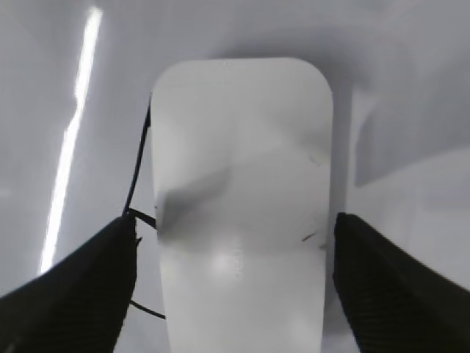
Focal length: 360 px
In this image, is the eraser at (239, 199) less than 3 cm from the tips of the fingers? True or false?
true
